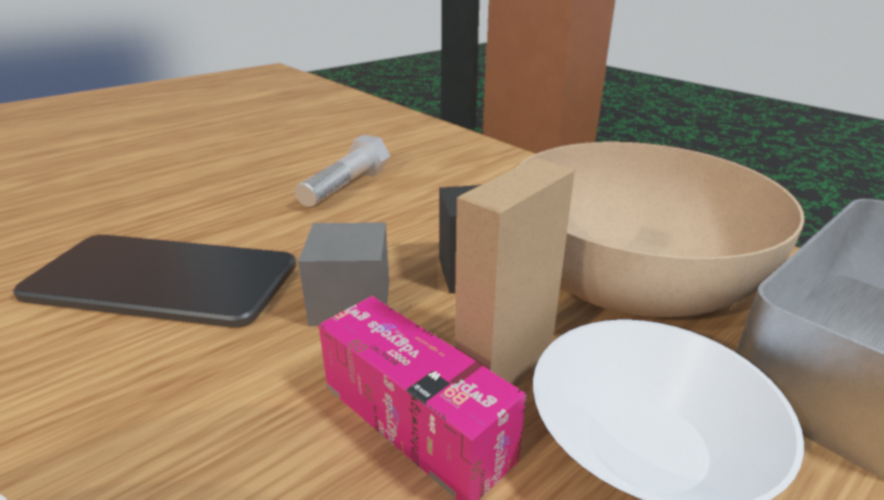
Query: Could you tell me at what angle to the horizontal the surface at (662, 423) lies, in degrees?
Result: 0°
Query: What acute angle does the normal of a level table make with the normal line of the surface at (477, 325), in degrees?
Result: 90°
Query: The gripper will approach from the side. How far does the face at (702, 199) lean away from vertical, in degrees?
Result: 24°
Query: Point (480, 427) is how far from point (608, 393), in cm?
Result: 8.7 centimeters
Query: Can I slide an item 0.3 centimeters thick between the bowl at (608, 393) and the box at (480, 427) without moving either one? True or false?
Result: True
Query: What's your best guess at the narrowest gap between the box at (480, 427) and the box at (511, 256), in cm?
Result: 0.9 centimeters
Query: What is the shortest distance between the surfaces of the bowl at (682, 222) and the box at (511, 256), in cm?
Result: 1.7 centimeters
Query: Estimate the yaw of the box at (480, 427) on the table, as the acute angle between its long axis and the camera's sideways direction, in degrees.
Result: 44°
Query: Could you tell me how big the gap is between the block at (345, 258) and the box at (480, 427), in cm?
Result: 2.7 centimeters
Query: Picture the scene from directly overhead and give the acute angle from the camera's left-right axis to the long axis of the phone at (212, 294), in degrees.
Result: 10°
